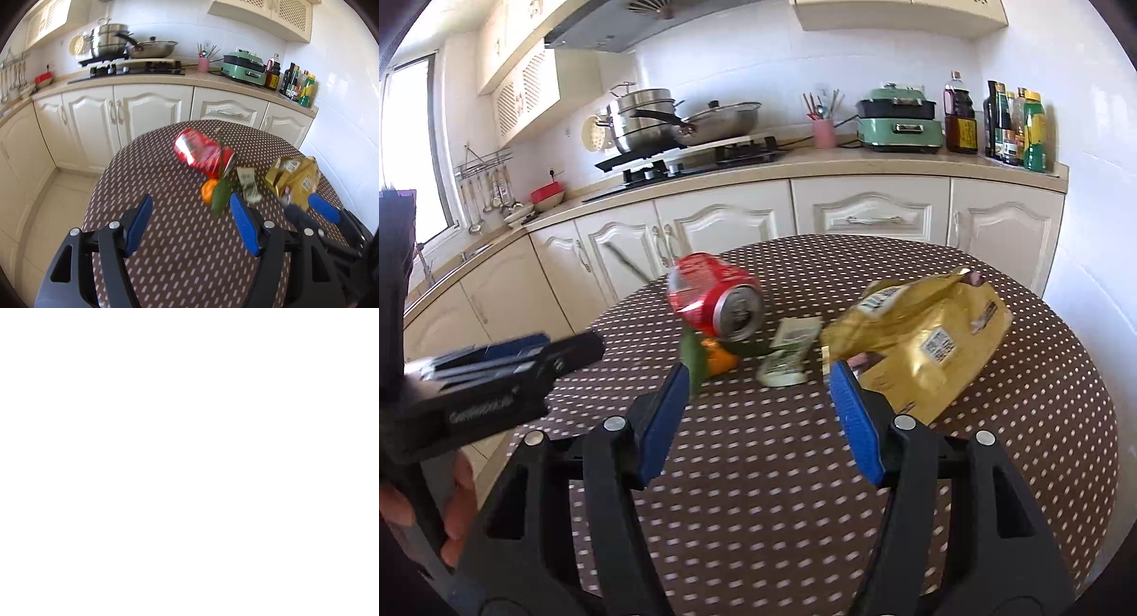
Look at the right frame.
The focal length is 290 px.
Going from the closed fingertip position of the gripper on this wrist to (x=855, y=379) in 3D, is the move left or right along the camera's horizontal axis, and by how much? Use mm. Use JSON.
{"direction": "right", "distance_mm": 32}

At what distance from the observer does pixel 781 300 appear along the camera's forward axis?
298mm

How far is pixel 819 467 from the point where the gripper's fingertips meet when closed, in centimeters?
7.1

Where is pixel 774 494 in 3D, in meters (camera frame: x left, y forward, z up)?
(-0.007, 0.132, -0.110)

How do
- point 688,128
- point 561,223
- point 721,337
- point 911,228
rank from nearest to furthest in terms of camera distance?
point 721,337 → point 911,228 → point 688,128 → point 561,223

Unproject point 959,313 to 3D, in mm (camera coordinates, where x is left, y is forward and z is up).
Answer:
(-130, 160, -14)

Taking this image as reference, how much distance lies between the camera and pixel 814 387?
19.6 cm

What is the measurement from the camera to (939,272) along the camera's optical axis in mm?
292

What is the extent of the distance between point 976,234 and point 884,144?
33.1 cm

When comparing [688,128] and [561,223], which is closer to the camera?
[688,128]

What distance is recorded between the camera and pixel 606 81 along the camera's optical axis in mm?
1066

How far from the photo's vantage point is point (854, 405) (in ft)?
0.280

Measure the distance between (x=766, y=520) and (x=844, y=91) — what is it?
1218 millimetres

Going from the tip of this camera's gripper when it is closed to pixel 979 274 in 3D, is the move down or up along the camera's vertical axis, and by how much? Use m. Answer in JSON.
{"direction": "up", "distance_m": 0.049}

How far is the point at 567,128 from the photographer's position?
4.131ft

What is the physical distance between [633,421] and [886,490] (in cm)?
13.1

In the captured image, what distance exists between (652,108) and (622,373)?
102.4cm

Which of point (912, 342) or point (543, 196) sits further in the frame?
point (543, 196)

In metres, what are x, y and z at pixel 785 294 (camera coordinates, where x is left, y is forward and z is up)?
(-0.025, 0.306, -0.003)

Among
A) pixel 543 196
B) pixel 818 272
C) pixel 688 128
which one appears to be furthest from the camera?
pixel 543 196

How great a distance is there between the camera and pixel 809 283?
320 mm

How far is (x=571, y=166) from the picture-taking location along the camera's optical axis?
1398 mm

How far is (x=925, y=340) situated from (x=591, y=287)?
120.9 centimetres

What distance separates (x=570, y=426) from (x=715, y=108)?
0.898 metres

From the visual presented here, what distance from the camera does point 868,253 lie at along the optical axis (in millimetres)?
363

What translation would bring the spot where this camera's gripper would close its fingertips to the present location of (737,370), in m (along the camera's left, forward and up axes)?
(0.018, 0.094, -0.025)

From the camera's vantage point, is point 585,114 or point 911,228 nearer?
point 911,228
